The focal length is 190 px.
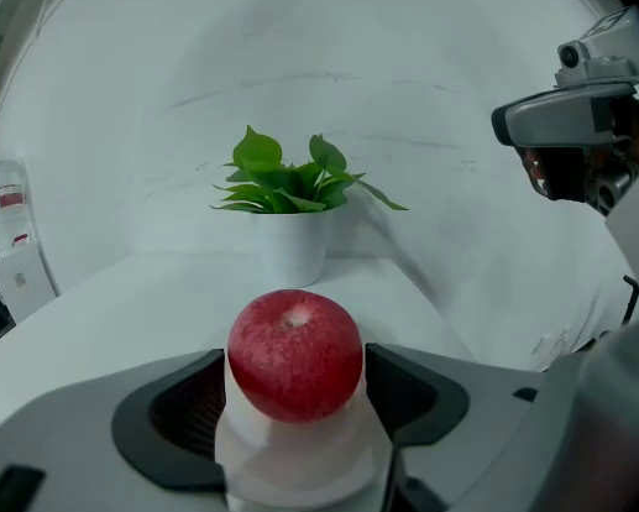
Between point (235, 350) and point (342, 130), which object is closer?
point (235, 350)

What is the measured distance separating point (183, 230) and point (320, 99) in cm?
36.1

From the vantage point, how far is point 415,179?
0.304 metres

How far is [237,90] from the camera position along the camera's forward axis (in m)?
0.242

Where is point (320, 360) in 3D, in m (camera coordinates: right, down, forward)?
(0.002, 0.052, 0.085)

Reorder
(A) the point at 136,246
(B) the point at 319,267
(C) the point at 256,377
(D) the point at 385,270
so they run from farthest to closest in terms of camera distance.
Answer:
1. (A) the point at 136,246
2. (D) the point at 385,270
3. (B) the point at 319,267
4. (C) the point at 256,377

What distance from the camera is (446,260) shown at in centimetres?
35.9

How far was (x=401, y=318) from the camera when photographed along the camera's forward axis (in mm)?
199

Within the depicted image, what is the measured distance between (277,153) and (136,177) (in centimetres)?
36.5

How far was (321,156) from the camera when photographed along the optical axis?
0.203m

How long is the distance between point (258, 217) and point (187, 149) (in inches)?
9.67

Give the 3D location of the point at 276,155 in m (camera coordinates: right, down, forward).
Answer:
(-0.048, -0.119, 0.200)

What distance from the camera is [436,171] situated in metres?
0.297

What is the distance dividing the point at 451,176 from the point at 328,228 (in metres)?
0.265

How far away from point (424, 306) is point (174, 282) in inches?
14.36

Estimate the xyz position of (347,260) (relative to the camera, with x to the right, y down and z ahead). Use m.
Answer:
(0.052, 0.008, 0.343)

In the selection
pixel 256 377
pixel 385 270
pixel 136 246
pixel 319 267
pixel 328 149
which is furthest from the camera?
pixel 136 246

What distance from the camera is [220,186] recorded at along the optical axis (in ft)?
0.990

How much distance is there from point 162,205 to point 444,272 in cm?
61.7

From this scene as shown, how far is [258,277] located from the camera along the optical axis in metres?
0.273

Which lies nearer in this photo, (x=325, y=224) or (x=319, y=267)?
(x=325, y=224)

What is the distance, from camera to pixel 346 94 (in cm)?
25.3

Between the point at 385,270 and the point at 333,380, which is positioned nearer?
the point at 333,380
